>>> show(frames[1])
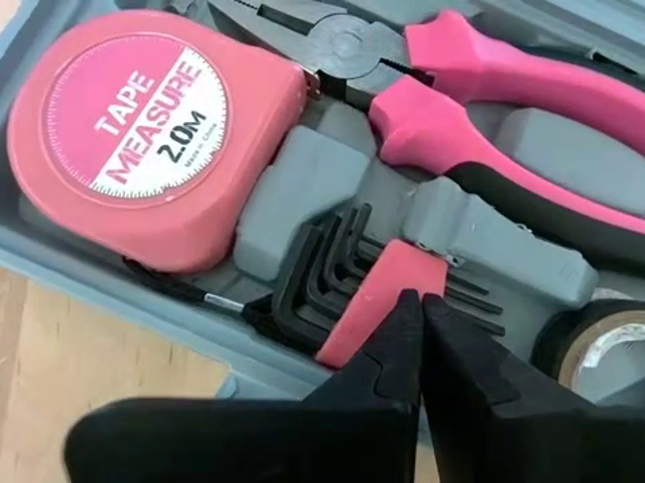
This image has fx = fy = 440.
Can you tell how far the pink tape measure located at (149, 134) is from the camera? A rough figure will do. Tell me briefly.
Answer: Roughly 10 centimeters.
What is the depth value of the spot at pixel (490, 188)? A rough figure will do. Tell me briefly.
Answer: Close to 10 centimeters.
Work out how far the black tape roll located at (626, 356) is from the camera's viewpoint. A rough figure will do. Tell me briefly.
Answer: 10 centimeters or so.
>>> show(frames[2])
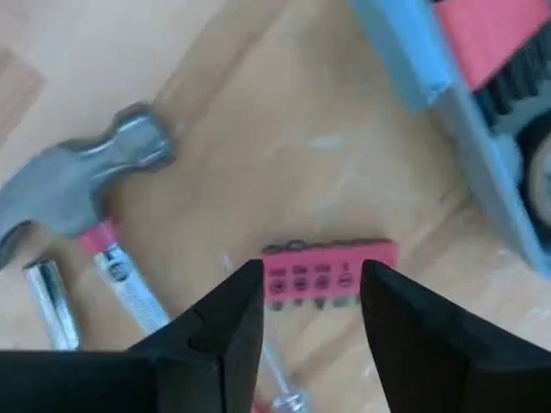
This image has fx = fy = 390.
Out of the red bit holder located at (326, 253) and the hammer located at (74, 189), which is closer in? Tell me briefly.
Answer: The hammer, it seems.
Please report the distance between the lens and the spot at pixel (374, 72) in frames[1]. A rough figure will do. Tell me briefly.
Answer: It's 11 centimeters away.
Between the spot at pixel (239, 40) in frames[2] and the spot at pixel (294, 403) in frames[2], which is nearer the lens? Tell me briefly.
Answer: The spot at pixel (239, 40) in frames[2], I think.
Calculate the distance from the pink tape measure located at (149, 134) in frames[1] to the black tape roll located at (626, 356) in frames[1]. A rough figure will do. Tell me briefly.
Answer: The distance is about 12 centimeters.
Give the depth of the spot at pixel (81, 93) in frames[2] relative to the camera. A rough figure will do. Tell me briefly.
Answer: Its depth is about 12 centimeters.
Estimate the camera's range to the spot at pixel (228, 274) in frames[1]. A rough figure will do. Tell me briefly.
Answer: Approximately 11 centimeters.
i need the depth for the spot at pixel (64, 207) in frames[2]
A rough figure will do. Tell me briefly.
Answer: That's 11 centimeters.
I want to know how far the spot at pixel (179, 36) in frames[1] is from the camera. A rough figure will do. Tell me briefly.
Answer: Somewhere near 10 centimeters.
